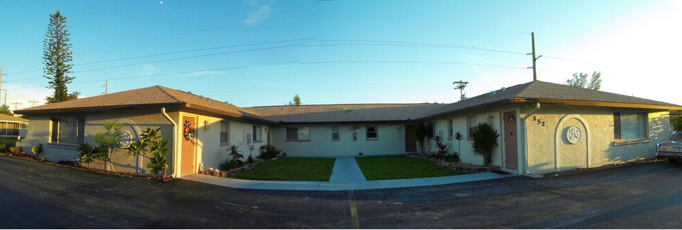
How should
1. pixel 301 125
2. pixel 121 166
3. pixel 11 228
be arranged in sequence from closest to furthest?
pixel 11 228 < pixel 121 166 < pixel 301 125

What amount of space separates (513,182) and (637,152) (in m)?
8.23

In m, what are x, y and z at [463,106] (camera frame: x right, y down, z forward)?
(6.07, -0.43, 14.20)

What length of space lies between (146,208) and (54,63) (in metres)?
29.5

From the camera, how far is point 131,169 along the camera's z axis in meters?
9.86

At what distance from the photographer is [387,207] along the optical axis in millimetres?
6008

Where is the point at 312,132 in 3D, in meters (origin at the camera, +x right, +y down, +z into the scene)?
(-1.96, 1.23, 19.95)

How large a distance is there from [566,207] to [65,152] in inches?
652

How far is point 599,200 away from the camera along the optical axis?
6.09 metres

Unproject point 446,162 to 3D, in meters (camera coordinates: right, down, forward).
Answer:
(4.93, 2.20, 13.45)

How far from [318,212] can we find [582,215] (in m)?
4.76

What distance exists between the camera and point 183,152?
9.83m

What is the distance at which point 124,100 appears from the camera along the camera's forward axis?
1066cm

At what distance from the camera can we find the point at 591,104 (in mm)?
10047

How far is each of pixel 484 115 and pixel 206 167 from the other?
11.4m

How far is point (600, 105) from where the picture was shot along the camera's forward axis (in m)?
10.4

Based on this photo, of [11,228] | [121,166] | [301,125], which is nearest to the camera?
[11,228]

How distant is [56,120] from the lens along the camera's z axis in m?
12.5

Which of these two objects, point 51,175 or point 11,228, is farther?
point 51,175

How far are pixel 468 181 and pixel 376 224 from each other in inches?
199

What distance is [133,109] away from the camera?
9.88 meters

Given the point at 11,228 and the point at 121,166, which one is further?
the point at 121,166

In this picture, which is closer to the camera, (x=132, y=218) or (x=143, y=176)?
(x=132, y=218)
